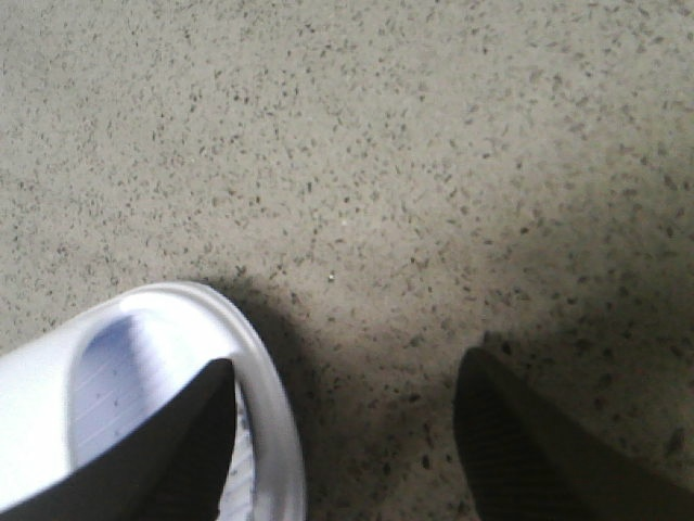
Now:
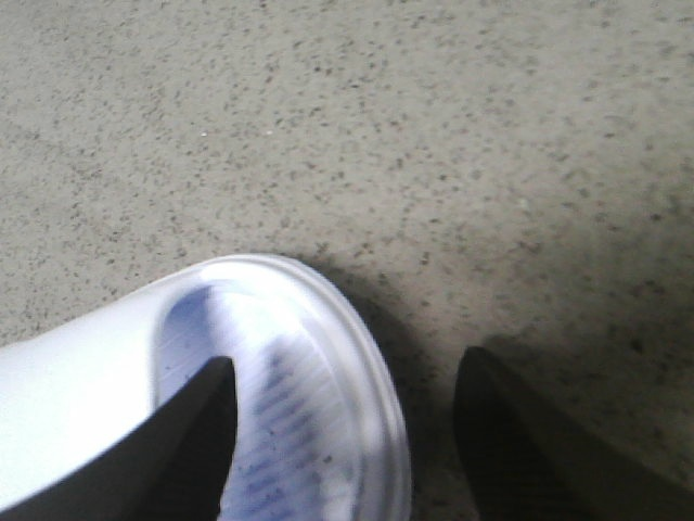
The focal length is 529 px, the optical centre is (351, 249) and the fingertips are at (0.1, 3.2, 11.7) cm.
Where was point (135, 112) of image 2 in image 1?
[70, 144]
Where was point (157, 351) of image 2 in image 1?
[76, 387]
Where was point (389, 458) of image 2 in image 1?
[283, 468]
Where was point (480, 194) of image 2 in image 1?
[378, 214]
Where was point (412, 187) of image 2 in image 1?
[320, 209]
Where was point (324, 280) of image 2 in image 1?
[231, 305]
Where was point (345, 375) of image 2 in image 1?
[248, 394]
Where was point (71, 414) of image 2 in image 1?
out of view
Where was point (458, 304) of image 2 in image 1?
[359, 318]
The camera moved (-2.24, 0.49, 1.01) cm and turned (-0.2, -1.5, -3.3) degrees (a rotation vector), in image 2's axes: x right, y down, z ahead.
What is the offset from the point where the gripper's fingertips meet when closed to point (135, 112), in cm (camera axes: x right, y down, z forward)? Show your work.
Match in image 1: (70, 144)
Lens distortion: small
With the camera's turn undone = (70, 144) rotated by (0.2, 1.5, 3.3) degrees = (94, 128)
Shift in x = 94 − 135 = -41 px
Pixels from centre = 94 − 351 = -257 px
Depth = (focal length × move right − pixels from centre × move ahead) ÷ shift = (529 × (-2.24) − (-257) × 1.01) ÷ (-41) = (-1184.96 − (-259.57)) ÷ (-41) = -925.39 ÷ (-41) = 22.6 cm
Right of the camera = (x − centre x) × depth ÷ focal length = (135 − 351) × 22.6 ÷ 529 = -9.2 cm
Down from the camera = (y − centre y) × depth ÷ focal length = (112 − 249) × 22.6 ÷ 529 = -5.9 cm
Offset = (right, down, depth) − fingertips = (-9.2, -5.9, 22.6) − (0.1, 3.2, 11.7) = (-9.3, -9.1, 10.9) cm
Between the fingers? no
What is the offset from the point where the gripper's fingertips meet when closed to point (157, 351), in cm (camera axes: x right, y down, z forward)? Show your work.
Match in image 1: (76, 387)
Lens distortion: small
With the camera's turn undone = (76, 387) rotated by (0.2, 1.5, 3.3) degrees = (86, 368)
Shift in x = 86 − 157 = -71 px
Pixels from centre = 86 − 351 = -265 px
Depth = (focal length × move right − pixels from centre × move ahead) ÷ shift = (529 × (-2.24) − (-265) × 1.01) ÷ (-71) = (-1184.96 − (-267.65)) ÷ (-71) = -917.31 ÷ (-71) = 12.9 cm
Right of the camera = (x − centre x) × depth ÷ focal length = (157 − 351) × 12.9 ÷ 529 = -4.7 cm
Down from the camera = (y − centre y) × depth ÷ focal length = (351 − 249) × 12.9 ÷ 529 = 2.5 cm
Offset = (right, down, depth) − fingertips = (-4.7, 2.5, 12.9) − (0.1, 3.2, 11.7) = (-4.8, -0.7, 1.2) cm
Between the fingers? maybe
